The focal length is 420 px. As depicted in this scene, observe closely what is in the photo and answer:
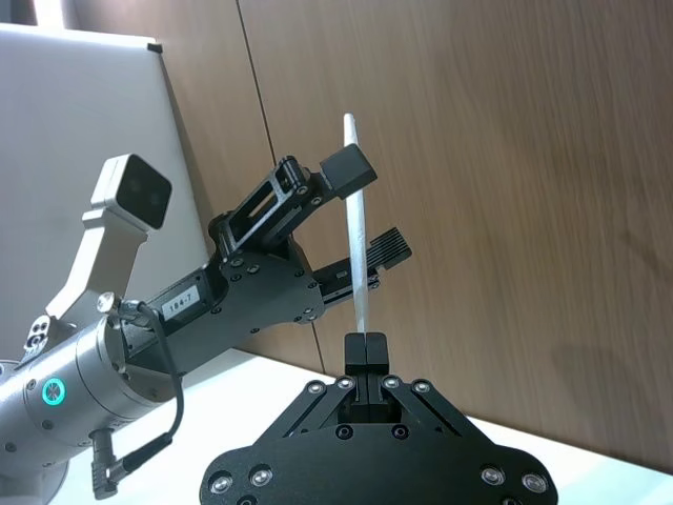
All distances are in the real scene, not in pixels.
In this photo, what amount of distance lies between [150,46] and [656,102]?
851 mm

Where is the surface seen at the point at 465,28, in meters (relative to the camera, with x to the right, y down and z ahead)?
(0.102, -0.177, 0.326)

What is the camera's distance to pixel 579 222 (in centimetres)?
29.4

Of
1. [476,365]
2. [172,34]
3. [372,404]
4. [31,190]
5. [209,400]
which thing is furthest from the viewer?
[172,34]

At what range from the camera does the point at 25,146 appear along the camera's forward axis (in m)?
0.68

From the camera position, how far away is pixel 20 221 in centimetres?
66.8

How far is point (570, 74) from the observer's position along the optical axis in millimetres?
277

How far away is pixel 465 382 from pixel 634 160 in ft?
0.81

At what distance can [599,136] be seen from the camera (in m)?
0.27

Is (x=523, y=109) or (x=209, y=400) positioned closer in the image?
(x=523, y=109)

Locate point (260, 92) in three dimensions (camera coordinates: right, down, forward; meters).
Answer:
(-0.107, -0.223, 0.577)

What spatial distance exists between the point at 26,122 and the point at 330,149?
0.55m

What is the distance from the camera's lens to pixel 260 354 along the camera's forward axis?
2.553 ft

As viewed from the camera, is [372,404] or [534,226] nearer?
[372,404]

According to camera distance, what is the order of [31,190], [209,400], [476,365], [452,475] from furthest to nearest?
[31,190] → [209,400] → [476,365] → [452,475]

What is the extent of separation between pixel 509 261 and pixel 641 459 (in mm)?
172

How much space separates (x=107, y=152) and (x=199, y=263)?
267 mm

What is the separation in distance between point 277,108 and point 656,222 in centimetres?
44.3

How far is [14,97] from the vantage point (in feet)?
2.19

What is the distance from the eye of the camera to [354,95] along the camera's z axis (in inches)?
17.17

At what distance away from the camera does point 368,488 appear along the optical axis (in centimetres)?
9.5

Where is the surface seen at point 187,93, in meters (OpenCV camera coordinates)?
(-0.274, -0.292, 0.759)
